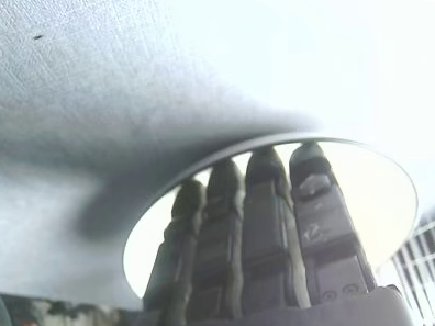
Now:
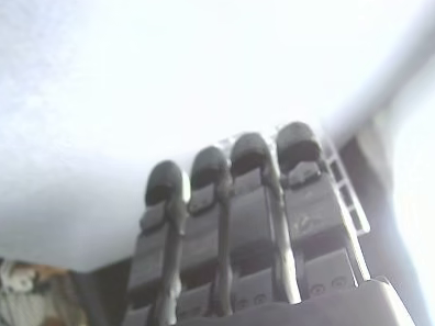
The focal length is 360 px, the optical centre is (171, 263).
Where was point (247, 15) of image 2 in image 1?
[422, 114]
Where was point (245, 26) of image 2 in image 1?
[413, 123]
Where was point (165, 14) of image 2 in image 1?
[338, 113]
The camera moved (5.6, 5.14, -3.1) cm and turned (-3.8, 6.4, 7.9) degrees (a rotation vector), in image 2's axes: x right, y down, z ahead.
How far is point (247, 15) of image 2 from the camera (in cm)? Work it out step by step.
Same point in image 1: (422, 114)
Lens distortion: small
Corrected for the turn = (422, 114) rotated by (3.8, -6.4, -7.9) degrees = (350, 66)
Shift in x = 350 - 247 = 103 px
Pixels from centre = 350 - 171 = 179 px
Depth = (focal length × move right - pixels from centre × move ahead) / shift = (360 × 5.6 - 179 × (-3.1)) / 103 = (2016 - (-554.9)) / 103 = 2570.9 / 103 = 25.0 cm
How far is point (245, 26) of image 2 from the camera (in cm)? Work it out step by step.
Same point in image 1: (413, 123)
Lens distortion: small
Corrected for the turn = (413, 123) rotated by (3.8, -6.4, -7.9) degrees = (343, 76)
Shift in x = 343 - 245 = 98 px
Pixels from centre = 343 - 171 = 172 px
Depth = (focal length × move right - pixels from centre × move ahead) / shift = (360 × 5.6 - 172 × (-3.1)) / 98 = (2016 - (-533.2)) / 98 = 2549.2 / 98 = 26.0 cm
